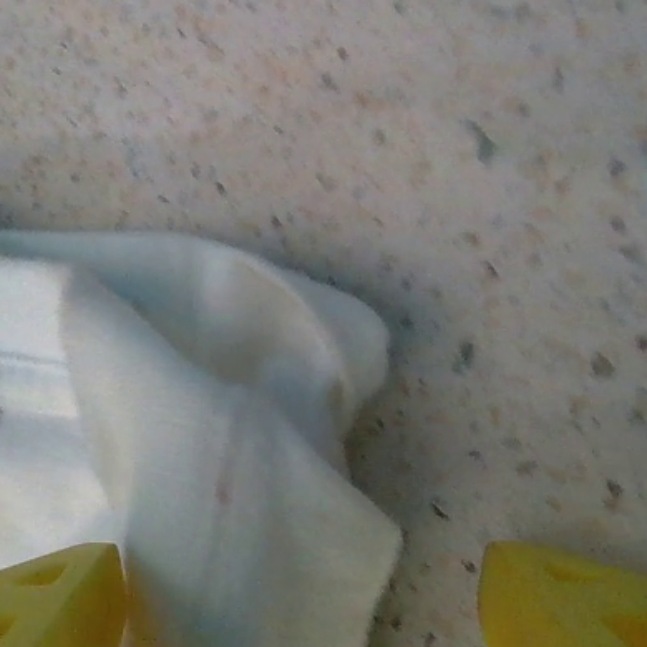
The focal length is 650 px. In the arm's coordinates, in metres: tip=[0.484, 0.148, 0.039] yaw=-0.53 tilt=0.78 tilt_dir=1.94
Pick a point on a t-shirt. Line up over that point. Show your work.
T-shirt: pixel (224, 476)
Where the gripper would land: (302, 573)
Gap right in the picture ≈ -0.010 m
Gap up in the picture ≈ 0.014 m
Picture right, in the arm's axes = (cos(yaw), sin(yaw)) = (cos(-0.53), sin(-0.53)) = (0.863, -0.506)
Picture up, in the arm's axes = (-sin(yaw), cos(yaw)) = (0.506, 0.863)
Move = gap right · picture right + gap up · picture up = -0.010 · (0.863, -0.506) + 0.014 · (0.506, 0.863) = (-0.002, 0.017) m
Target = tip + move = (0.484, 0.148) + (-0.002, 0.017) = (0.482, 0.165) m
Length of the move = √((-0.002)² + 0.017²) = 0.017 m
Already lined up (within 0.02 m)? 0.017 < 0.02, so yes
